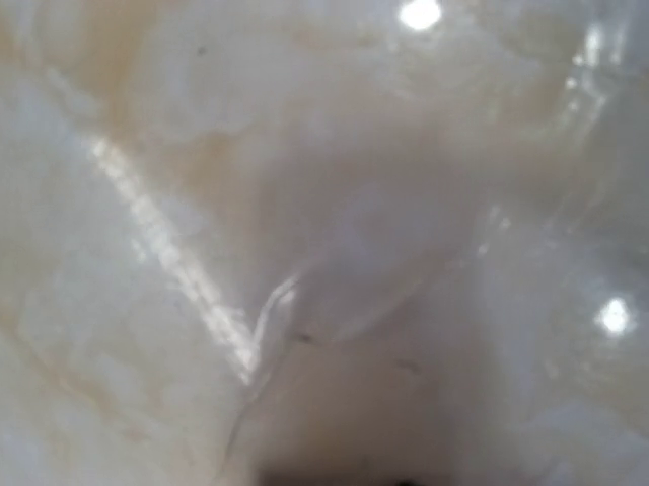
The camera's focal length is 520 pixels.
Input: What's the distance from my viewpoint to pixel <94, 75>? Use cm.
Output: Roughly 8.5 cm.
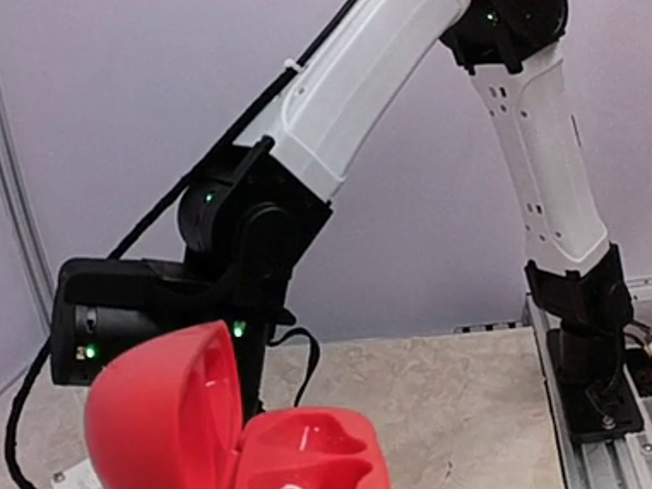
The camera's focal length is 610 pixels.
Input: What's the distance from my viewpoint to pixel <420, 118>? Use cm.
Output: Roughly 72.5 cm.
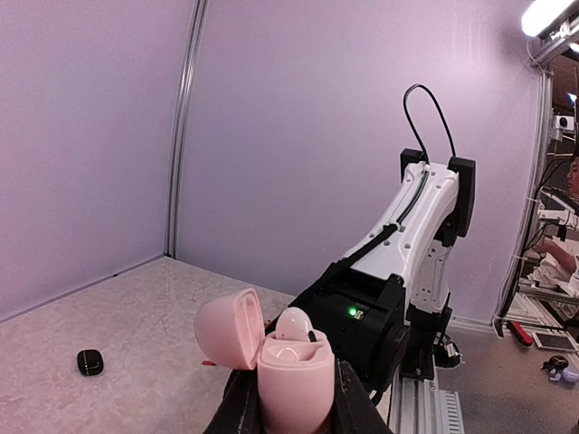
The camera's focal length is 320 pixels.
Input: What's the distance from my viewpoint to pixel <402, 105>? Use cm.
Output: Roughly 73.3 cm.
